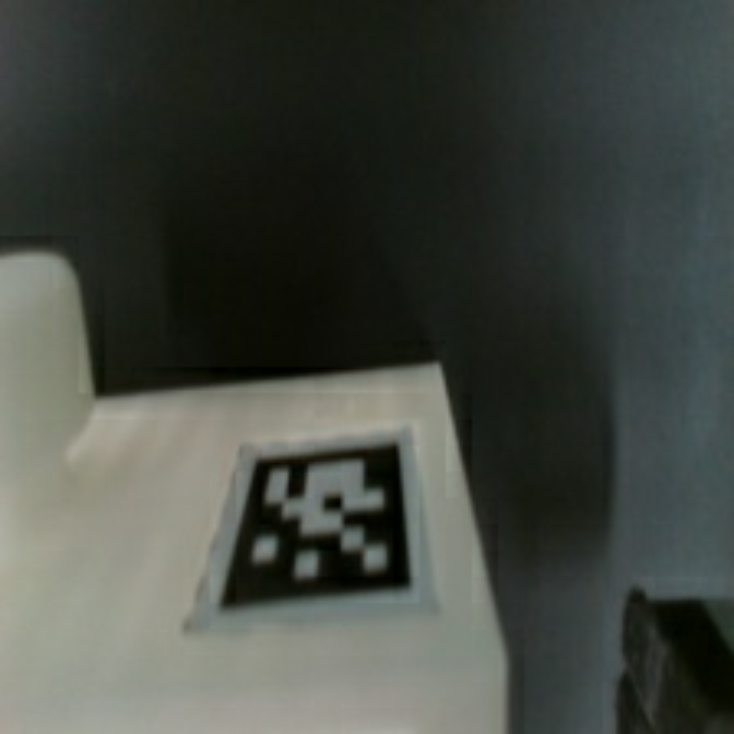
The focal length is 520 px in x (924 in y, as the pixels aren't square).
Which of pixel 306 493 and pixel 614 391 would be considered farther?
pixel 614 391

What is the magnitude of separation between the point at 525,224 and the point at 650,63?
22mm

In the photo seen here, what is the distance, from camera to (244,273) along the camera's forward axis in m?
0.083

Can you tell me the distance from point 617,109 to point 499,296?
23 millimetres

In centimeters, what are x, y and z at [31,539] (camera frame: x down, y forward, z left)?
(1.2, 6.1, 4.0)

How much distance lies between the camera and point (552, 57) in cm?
7.8

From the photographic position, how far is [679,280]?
84mm

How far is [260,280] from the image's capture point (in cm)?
8.4

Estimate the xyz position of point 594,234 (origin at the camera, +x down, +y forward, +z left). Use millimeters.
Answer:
(-11, 83, -36)

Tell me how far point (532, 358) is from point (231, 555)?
0.053 m

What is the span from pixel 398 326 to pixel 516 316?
0.76 inches

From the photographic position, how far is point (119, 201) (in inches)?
3.19

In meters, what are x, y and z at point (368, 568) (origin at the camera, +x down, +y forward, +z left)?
(0.012, 0.054, 0.000)

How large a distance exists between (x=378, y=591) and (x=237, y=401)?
0.038 metres

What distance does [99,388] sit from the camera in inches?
3.42

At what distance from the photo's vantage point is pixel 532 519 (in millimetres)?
92

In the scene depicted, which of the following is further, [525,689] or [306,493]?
[525,689]

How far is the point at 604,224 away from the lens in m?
0.083

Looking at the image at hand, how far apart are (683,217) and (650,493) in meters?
0.027

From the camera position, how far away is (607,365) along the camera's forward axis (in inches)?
3.42

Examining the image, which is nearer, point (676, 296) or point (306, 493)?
point (306, 493)
